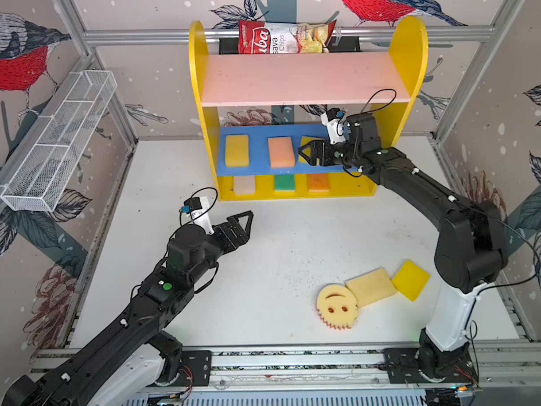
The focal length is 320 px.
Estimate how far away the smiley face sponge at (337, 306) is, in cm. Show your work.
Actual size ≈ 10.2 cm
Endpoints: (323, 320), (351, 292)
Apparent size = sqrt((351 - 323)^2 + (320 - 292)^2) = 40 px
Depth = focal length * actual size / apparent size = 320 * 10.2 / 40 = 81.6 cm
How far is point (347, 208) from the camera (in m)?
1.03
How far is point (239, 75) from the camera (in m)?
0.81
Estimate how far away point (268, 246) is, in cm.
95.3
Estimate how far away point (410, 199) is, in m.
0.61
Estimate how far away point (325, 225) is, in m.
1.00
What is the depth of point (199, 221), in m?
0.71
